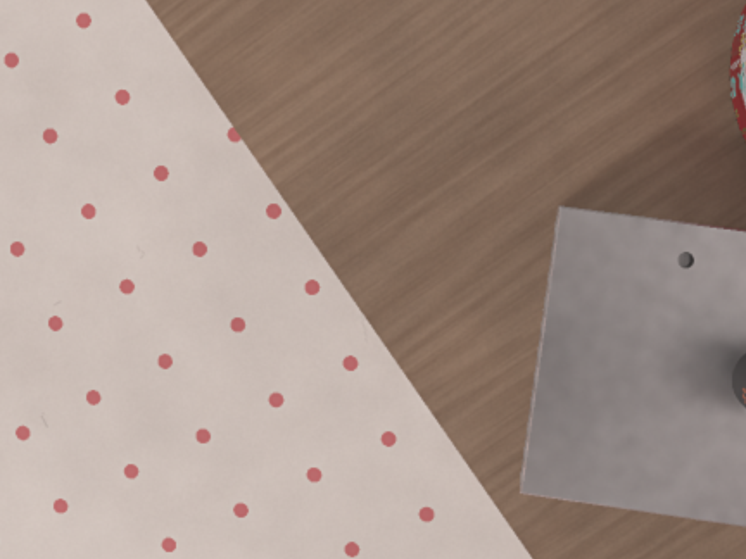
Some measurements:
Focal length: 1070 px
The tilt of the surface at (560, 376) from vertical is 90°.
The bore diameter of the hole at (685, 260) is 0.4 cm.
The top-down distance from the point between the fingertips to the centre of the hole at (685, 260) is 6.2 cm.
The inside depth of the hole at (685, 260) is 0.7 cm.
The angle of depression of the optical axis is 81°.
